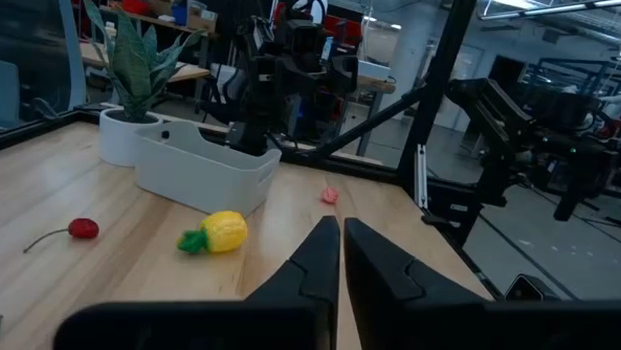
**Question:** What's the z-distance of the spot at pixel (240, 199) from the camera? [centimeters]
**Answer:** Along the camera's viewing axis, the spot at pixel (240, 199) is 47.9 centimeters out.

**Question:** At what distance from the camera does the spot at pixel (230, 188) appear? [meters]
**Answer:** From the lens, the spot at pixel (230, 188) is about 0.465 meters away.

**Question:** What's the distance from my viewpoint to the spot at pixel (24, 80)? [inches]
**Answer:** The spot at pixel (24, 80) appears at a camera distance of 57.3 inches.

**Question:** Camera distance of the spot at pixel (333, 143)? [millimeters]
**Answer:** In camera coordinates, the spot at pixel (333, 143) has a depth of 768 millimeters.

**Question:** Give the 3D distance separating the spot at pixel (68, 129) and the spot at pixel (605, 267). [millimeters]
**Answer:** The spot at pixel (605, 267) lies at a distance from the spot at pixel (68, 129) of about 4109 millimeters.

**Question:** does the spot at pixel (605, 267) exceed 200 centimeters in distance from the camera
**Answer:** yes

